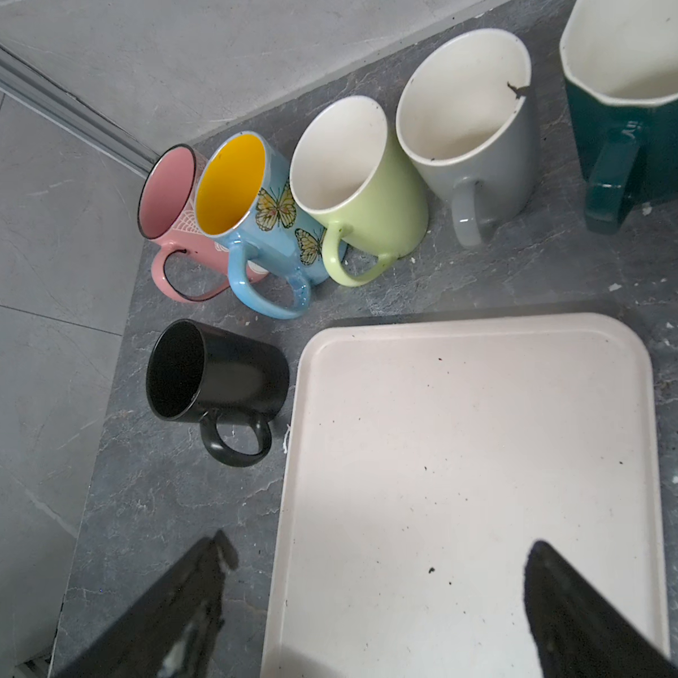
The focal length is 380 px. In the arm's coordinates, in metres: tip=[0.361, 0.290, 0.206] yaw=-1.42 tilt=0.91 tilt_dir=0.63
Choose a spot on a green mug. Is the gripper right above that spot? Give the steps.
Green mug: pixel (361, 191)
Where the gripper would land: (515, 500)
Error right in the picture ≈ -0.055 m
Error up in the picture ≈ 0.177 m
Picture right, in the arm's axes = (cos(yaw), sin(yaw)) = (cos(-1.42), sin(-1.42)) = (0.150, -0.989)
Picture up, in the arm's axes = (-sin(yaw), cos(yaw)) = (0.989, 0.150)
Move = error right × picture right + error up × picture up = -0.055 × (0.150, -0.989) + 0.177 × (0.989, 0.150) = (0.167, 0.081) m
Goal = tip + move = (0.361, 0.290) + (0.167, 0.081) = (0.528, 0.371) m
Length of the move = √(0.167² + 0.081²) = 0.186 m
Lined up (within 0.02 m)? 0.186 ≥ 0.02, so no
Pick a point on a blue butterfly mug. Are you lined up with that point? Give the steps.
Blue butterfly mug: pixel (252, 217)
Where the gripper would land: (515, 500)
Error right in the picture ≈ -0.145 m
Error up in the picture ≈ 0.186 m
Picture right, in the arm's axes = (cos(yaw), sin(yaw)) = (cos(-1.42), sin(-1.42)) = (0.150, -0.989)
Picture up, in the arm's axes = (-sin(yaw), cos(yaw)) = (0.989, 0.150)
Move = error right × picture right + error up × picture up = -0.145 × (0.150, -0.989) + 0.186 × (0.989, 0.150) = (0.162, 0.171) m
Goal = tip + move = (0.361, 0.290) + (0.162, 0.171) = (0.523, 0.461) m
Length of the move = √(0.162² + 0.171²) = 0.236 m
Lined up (within 0.02 m)? 0.236 ≥ 0.02, so no
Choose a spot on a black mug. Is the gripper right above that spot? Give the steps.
Black mug: pixel (218, 375)
Where the gripper would land: (515, 500)
Error right in the picture ≈ -0.202 m
Error up in the picture ≈ 0.086 m
Picture right, in the arm's axes = (cos(yaw), sin(yaw)) = (cos(-1.42), sin(-1.42)) = (0.150, -0.989)
Picture up, in the arm's axes = (-sin(yaw), cos(yaw)) = (0.989, 0.150)
Move = error right × picture right + error up × picture up = -0.202 × (0.150, -0.989) + 0.086 × (0.989, 0.150) = (0.055, 0.213) m
Goal = tip + move = (0.361, 0.290) + (0.055, 0.213) = (0.416, 0.503) m
Length of the move = √(0.055² + 0.213²) = 0.220 m
Lined up (within 0.02 m)? 0.220 ≥ 0.02, so no
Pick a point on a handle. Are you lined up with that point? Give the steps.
Handle: pixel (225, 455)
Where the gripper would land: (515, 500)
Error right in the picture ≈ -0.205 m
Error up in the picture ≈ 0.029 m
Picture right, in the arm's axes = (cos(yaw), sin(yaw)) = (cos(-1.42), sin(-1.42)) = (0.150, -0.989)
Picture up, in the arm's axes = (-sin(yaw), cos(yaw)) = (0.989, 0.150)
Move = error right × picture right + error up × picture up = -0.205 × (0.150, -0.989) + 0.029 × (0.989, 0.150) = (-0.002, 0.207) m
Goal = tip + move = (0.361, 0.290) + (-0.002, 0.207) = (0.359, 0.497) m
Length of the move = √((-0.002)² + 0.207²) = 0.207 m
Lined up (within 0.02 m)? 0.207 ≥ 0.02, so no
